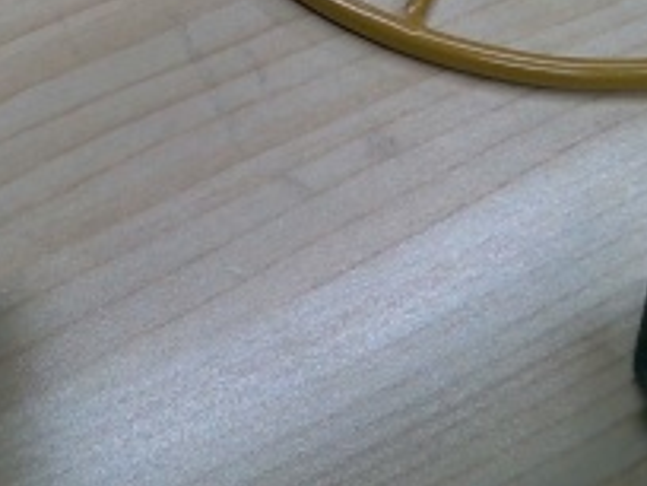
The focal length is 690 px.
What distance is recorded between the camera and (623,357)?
14.2cm

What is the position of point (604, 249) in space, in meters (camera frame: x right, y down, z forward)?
(0.057, 0.001, 0.150)

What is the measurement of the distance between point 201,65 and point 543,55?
3.05 inches

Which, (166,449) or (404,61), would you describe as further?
(404,61)

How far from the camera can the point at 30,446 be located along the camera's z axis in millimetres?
121

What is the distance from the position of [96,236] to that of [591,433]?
102mm

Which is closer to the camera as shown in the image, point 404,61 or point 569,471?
point 569,471

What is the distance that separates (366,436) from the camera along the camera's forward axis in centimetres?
13.0

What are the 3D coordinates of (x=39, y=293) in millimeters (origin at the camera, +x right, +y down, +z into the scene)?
(-57, 10, 132)

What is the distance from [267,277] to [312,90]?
4.6 centimetres

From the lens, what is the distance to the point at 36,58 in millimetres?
150

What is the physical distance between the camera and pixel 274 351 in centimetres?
13.4

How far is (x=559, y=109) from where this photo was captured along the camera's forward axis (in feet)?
0.530

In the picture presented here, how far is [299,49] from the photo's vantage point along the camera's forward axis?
16.0cm

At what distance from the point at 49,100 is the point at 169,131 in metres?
0.029

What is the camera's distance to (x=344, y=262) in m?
0.142

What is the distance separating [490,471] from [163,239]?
75 millimetres

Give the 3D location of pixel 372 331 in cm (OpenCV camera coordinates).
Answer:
(0.9, 1.7, 13.8)

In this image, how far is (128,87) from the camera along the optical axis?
150 millimetres

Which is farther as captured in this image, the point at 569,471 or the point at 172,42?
the point at 172,42

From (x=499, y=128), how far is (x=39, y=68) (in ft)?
0.344
